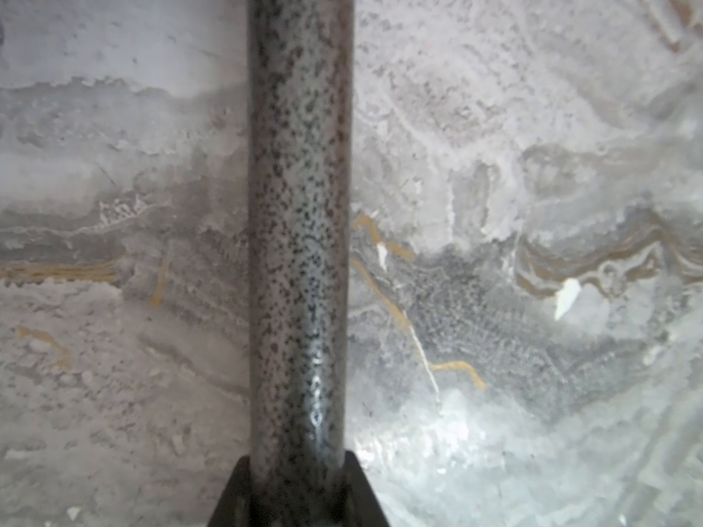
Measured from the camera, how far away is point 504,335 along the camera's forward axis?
11.3 cm

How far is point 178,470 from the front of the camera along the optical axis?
8.8 cm

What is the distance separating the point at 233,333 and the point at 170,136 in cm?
5.2

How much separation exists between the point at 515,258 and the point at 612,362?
48 millimetres

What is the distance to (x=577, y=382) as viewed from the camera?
0.398 feet

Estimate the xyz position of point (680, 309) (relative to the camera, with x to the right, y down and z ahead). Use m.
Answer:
(0.106, 0.015, 0.130)

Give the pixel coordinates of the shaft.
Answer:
[300, 228]

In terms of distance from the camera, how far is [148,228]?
0.270ft

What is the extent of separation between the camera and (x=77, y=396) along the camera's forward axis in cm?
7.9

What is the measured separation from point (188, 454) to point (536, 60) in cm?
14.5

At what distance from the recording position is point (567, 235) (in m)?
0.116

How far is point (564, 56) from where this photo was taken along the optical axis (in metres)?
0.112

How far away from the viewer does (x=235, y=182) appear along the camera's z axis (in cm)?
8.8

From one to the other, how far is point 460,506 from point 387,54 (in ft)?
0.425

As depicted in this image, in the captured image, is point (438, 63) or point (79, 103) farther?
point (438, 63)

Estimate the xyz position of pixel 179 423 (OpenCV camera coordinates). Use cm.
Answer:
(-4.8, 4.2, 8.7)

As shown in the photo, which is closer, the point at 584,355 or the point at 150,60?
the point at 150,60
